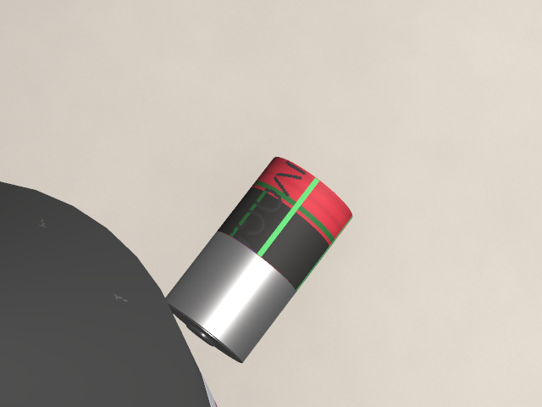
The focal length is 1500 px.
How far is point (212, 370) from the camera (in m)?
0.505
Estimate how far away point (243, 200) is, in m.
0.493
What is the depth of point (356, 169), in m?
0.520
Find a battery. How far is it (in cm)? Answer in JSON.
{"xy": [258, 259], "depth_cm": 47.9}
